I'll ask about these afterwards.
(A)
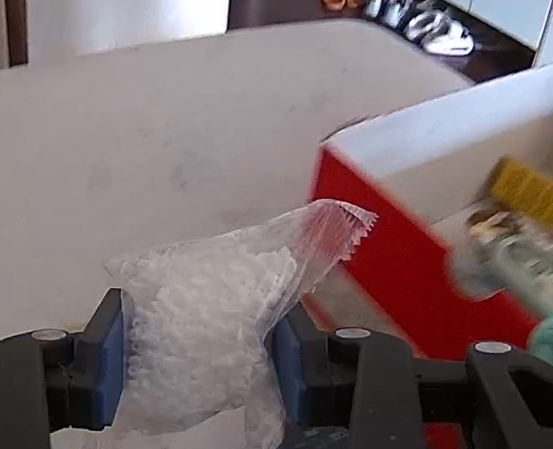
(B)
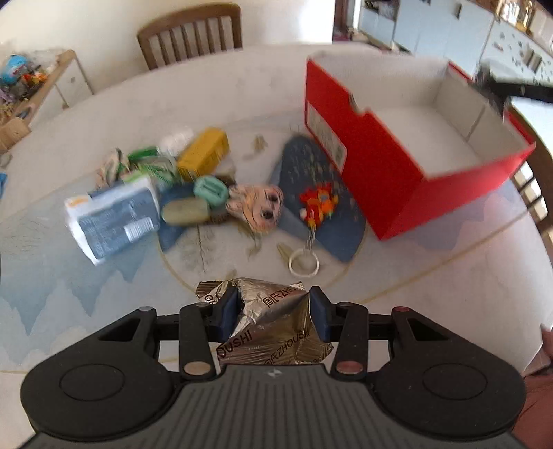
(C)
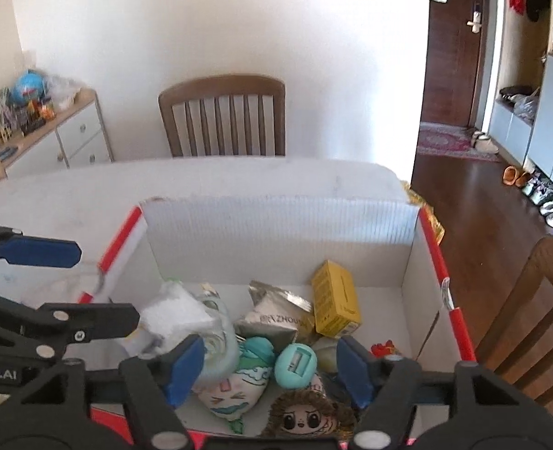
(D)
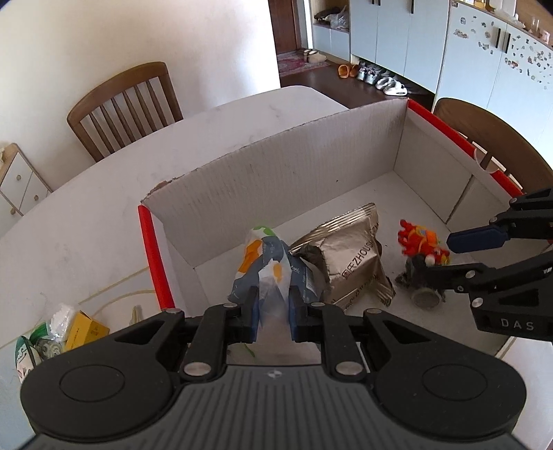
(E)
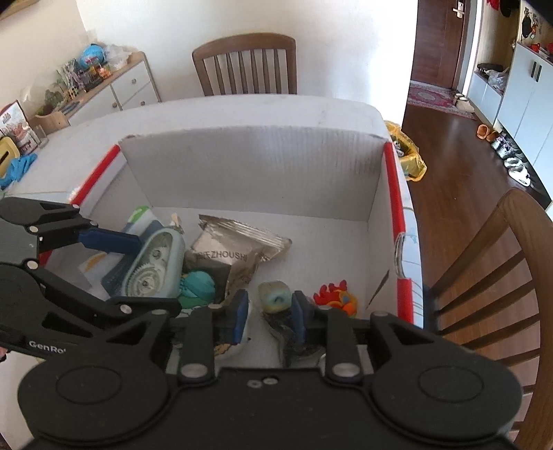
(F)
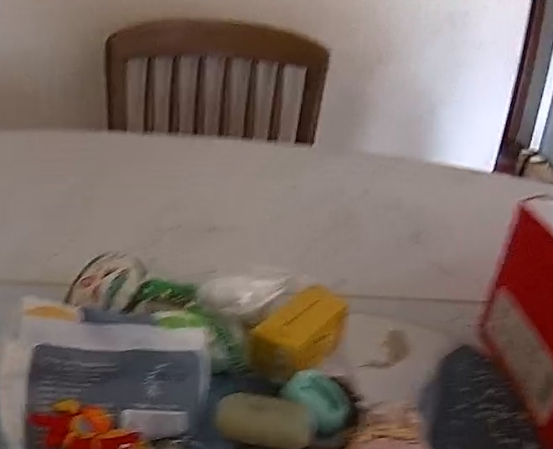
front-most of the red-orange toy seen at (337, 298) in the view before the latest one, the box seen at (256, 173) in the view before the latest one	red-orange toy
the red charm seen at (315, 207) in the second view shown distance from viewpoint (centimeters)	27.3
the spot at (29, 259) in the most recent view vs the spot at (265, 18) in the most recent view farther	spot at (265, 18) in the most recent view
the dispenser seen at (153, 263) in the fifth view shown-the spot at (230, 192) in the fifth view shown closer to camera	dispenser seen at (153, 263) in the fifth view shown
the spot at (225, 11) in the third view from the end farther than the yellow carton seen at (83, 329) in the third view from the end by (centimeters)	57.7
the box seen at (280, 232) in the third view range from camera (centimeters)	33.7
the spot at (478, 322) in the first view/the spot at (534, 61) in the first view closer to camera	spot at (478, 322) in the first view
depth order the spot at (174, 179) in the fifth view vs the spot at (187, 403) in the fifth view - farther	spot at (174, 179) in the fifth view
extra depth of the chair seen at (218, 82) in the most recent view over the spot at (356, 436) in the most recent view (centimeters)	99.0
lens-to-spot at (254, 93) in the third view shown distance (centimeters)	113.4
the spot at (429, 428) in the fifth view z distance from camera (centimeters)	3.2
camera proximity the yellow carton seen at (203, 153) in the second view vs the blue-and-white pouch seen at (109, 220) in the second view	blue-and-white pouch
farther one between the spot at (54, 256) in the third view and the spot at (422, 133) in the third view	spot at (422, 133) in the third view
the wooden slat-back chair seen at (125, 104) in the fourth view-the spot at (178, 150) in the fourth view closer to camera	spot at (178, 150) in the fourth view
